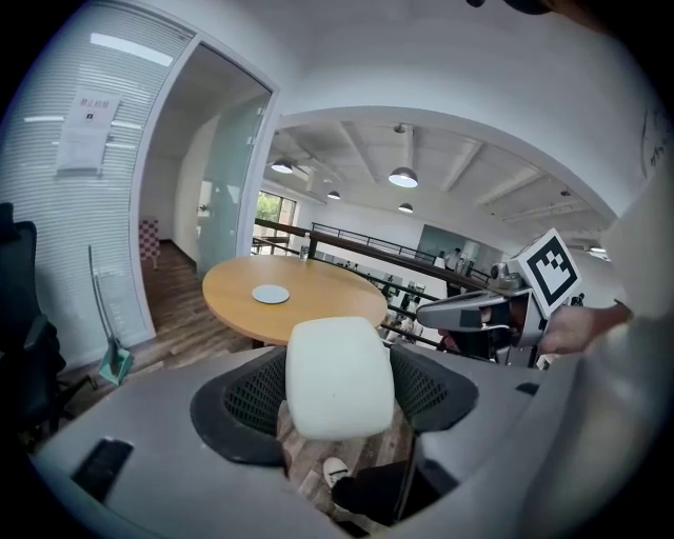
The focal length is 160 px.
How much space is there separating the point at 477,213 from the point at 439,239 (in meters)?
1.96

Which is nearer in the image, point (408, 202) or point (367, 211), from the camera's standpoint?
point (408, 202)

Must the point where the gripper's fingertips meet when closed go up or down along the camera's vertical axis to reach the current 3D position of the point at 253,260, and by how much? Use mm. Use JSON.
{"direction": "up", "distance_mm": 110}

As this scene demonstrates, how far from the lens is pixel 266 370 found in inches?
2.48

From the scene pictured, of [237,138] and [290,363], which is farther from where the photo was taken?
[237,138]

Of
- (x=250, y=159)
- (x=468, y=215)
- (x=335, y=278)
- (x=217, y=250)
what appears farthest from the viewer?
(x=468, y=215)

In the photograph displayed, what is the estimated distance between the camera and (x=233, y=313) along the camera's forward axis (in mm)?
467

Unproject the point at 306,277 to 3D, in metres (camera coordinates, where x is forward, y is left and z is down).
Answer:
(0.935, 0.180, 0.050)

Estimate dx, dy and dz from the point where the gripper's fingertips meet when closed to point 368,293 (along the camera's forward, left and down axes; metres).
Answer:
(0.807, -0.174, 0.089)

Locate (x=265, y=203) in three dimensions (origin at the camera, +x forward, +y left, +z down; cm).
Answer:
(532.0, 261.6, -240.8)

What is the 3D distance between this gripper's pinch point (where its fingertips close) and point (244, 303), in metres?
0.56

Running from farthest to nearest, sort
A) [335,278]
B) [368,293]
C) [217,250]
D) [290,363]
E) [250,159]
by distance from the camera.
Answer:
[217,250] > [250,159] > [335,278] > [368,293] > [290,363]

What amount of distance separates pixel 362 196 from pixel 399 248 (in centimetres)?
279.6

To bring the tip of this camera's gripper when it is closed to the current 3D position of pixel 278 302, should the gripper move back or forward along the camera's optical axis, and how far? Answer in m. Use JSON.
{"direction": "forward", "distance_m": 0.486}

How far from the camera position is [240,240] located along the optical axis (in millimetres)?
1444

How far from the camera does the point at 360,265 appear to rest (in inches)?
259.11

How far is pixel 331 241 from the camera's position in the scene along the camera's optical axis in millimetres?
1327

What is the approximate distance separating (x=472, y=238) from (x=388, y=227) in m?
3.64

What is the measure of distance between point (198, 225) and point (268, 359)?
2.52 metres

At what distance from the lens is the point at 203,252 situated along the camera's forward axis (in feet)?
5.57

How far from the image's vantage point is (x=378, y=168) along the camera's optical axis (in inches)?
205.05

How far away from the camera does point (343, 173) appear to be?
6.08 meters

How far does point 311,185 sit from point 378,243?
3740 millimetres

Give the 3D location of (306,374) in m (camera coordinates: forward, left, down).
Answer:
(0.064, 0.014, 0.048)

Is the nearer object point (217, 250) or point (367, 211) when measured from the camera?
point (217, 250)

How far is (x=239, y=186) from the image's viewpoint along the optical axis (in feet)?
4.28

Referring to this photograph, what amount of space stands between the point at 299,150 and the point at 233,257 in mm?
4682
